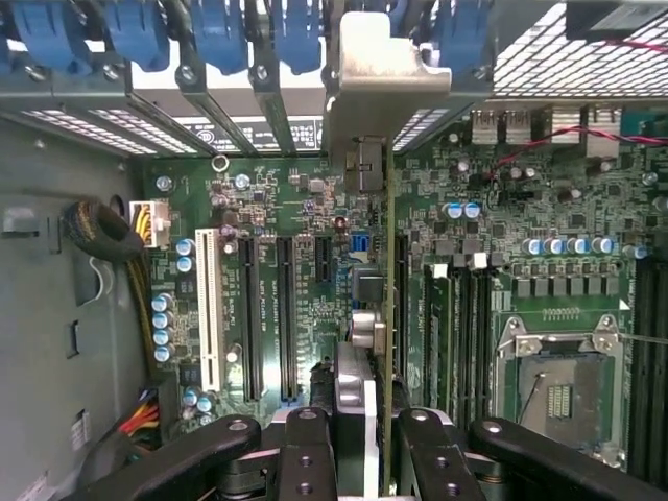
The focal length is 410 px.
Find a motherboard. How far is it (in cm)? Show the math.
Location: (518, 253)
Opposite edges: (151, 261), (634, 301)
Apparent size = √((634 - 151)² + (301 - 261)²) = 485 px
Actual size ≈ 27.5 cm
Distance from the camera = focal length · actual size / apparent size = 410 · 27.5 / 485 = 23.2 cm
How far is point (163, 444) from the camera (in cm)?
20.8
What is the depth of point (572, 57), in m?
0.140
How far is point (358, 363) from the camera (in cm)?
13.6
